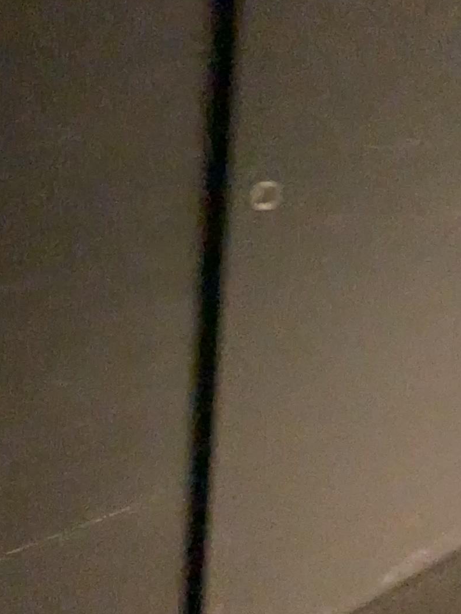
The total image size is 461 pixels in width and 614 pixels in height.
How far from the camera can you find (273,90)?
1.50 m

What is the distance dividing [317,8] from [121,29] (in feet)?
1.18

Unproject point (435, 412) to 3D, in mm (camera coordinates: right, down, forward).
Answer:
(483, 249, 2195)

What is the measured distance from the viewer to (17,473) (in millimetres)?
1468

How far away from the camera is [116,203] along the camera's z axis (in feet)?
4.66

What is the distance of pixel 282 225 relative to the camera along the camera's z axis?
1.63 meters

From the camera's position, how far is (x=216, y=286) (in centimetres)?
157

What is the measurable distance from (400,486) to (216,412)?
0.71m

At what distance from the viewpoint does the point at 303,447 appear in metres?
1.89

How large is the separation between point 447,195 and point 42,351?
3.13 feet

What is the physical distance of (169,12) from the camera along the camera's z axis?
1357mm

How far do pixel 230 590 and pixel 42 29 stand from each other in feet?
3.90

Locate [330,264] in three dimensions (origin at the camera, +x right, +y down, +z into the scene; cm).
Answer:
(19, -8, 175)

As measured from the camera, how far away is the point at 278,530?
1931 millimetres

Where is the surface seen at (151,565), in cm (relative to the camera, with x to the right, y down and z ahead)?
(-15, 49, 176)

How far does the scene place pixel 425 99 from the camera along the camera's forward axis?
5.84 ft
